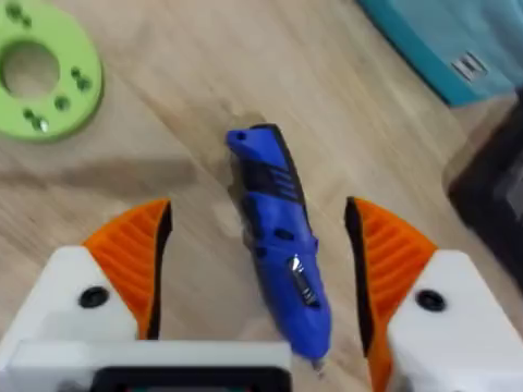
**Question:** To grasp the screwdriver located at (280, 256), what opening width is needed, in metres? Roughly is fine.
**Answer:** about 0.05 metres

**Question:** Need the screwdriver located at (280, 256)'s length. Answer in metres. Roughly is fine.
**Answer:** about 0.21 metres

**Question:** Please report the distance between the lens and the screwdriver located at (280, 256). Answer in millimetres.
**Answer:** about 315 millimetres

